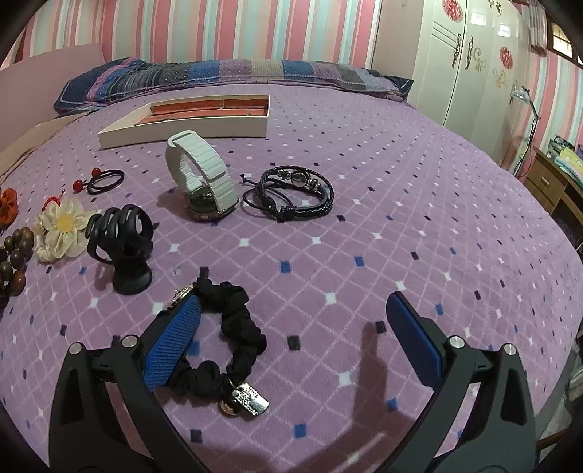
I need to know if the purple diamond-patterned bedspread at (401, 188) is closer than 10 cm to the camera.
no
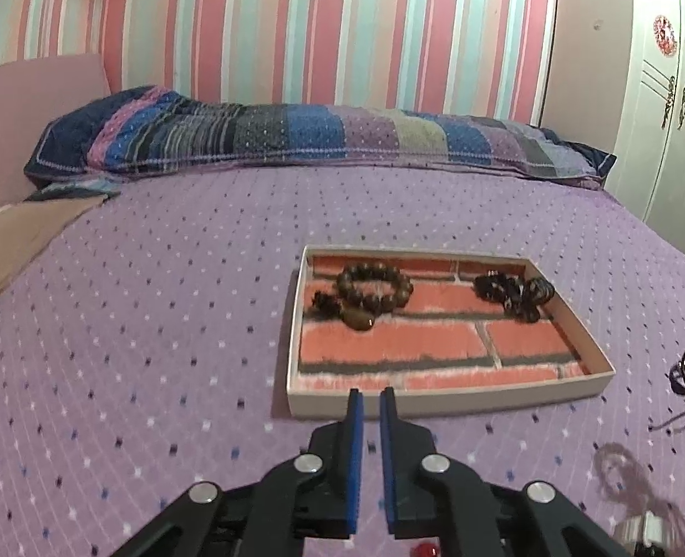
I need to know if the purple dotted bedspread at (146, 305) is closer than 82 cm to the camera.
yes
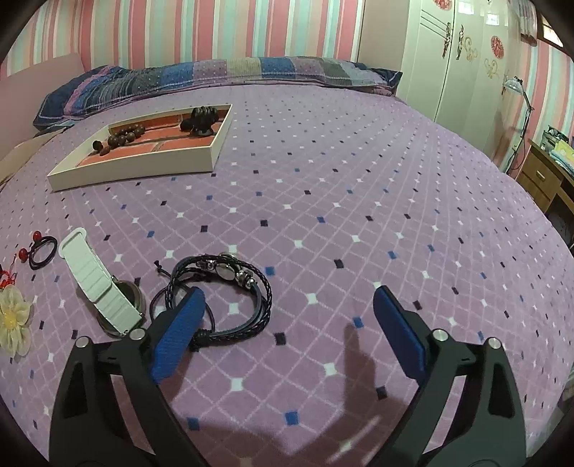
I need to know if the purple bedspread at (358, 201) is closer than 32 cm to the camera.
yes
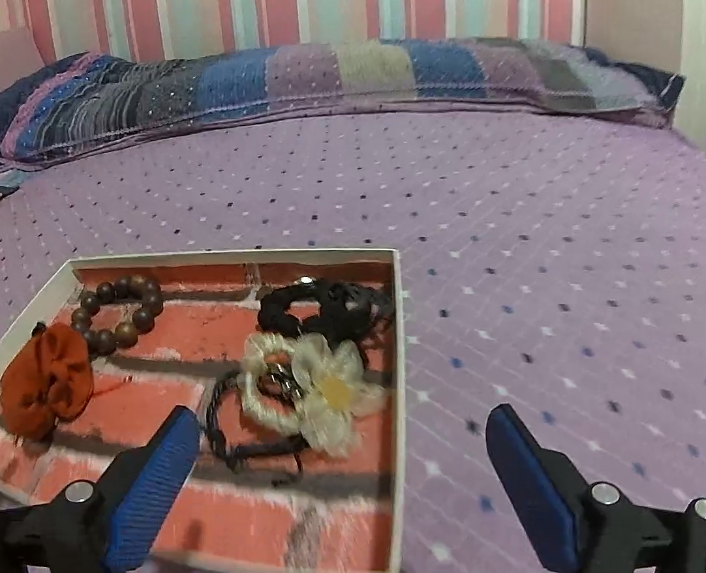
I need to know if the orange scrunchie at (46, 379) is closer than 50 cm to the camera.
yes
